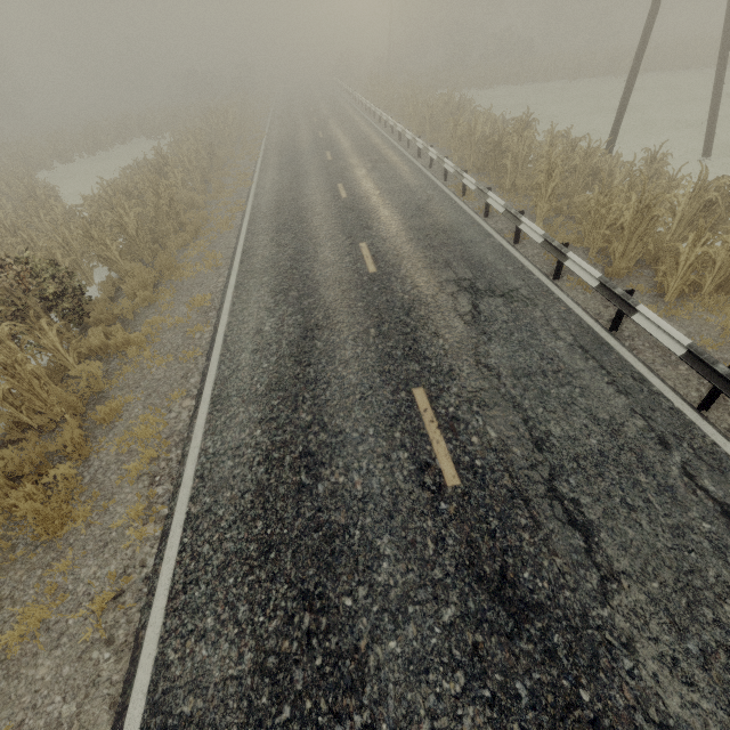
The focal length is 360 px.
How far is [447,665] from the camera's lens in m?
3.36

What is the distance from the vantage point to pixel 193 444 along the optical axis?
18.9 ft

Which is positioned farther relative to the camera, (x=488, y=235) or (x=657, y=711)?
(x=488, y=235)

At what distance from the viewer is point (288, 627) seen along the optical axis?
12.3 feet

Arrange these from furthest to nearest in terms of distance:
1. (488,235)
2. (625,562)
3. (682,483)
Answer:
(488,235) → (682,483) → (625,562)

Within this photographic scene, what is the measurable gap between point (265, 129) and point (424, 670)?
32.1 m

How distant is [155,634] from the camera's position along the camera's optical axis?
12.8 feet

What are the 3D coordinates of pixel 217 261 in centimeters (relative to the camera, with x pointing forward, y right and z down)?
(1062, -430, -300)

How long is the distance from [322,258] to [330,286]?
1589 millimetres

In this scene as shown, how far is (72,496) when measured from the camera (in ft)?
17.9

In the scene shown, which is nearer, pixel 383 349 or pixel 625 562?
pixel 625 562

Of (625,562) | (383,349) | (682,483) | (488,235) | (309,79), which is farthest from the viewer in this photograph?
(309,79)

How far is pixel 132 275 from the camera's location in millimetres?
9766

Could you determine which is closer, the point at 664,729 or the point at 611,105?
the point at 664,729

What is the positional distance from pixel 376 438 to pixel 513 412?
2.07 metres

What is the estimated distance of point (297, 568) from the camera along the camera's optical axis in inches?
164

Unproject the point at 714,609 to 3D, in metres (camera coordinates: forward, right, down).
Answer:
(3.48, 3.34, 2.34)

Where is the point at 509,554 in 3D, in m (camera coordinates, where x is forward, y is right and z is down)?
(3.99, 1.58, 2.08)

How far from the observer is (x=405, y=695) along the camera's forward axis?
3.25 metres
